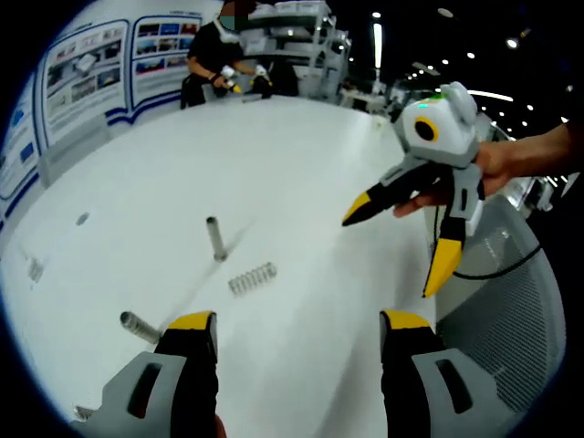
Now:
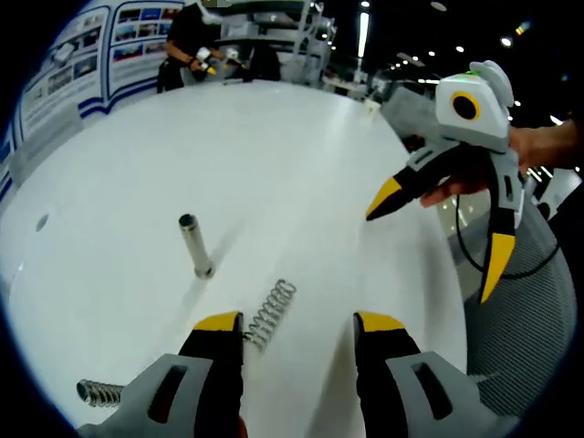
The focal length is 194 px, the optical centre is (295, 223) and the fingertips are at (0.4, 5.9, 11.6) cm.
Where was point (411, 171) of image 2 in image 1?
[381, 186]
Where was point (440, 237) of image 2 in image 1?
[422, 243]
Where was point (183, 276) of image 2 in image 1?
[203, 260]
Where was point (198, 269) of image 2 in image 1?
[216, 255]
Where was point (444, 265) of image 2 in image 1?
[422, 267]
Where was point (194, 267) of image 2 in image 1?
[214, 253]
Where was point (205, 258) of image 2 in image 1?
[222, 247]
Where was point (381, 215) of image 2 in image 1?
[355, 223]
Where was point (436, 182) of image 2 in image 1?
[408, 196]
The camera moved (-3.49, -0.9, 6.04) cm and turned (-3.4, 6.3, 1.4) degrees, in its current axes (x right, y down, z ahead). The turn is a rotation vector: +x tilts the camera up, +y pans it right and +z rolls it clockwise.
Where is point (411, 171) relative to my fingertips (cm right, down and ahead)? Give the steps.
Match in image 1: (381, 186)
Lens distortion: too large to triangulate
Depth by eye ≈ 15.8 cm
Right of the camera ≈ 11.2 cm
Down from the camera ≈ -5.1 cm
Offset = (right, down, depth) - fingertips = (11.2, -5.1, 15.8) - (0.4, 5.9, 11.6) = (10.8, -11.0, 4.2) cm
Is that point where the fingertips would close? no
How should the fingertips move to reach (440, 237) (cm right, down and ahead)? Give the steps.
Match in image 1: (422, 243)
Lens distortion: too large to triangulate
Depth by eye ≈ 22.6 cm
Right of the camera ≈ 21.3 cm
Down from the camera ≈ 2.1 cm
Offset = (right, down, depth) - fingertips = (21.3, 2.1, 22.6) - (0.4, 5.9, 11.6) = (20.9, -3.8, 11.0) cm
Is that point where the fingertips would close? no
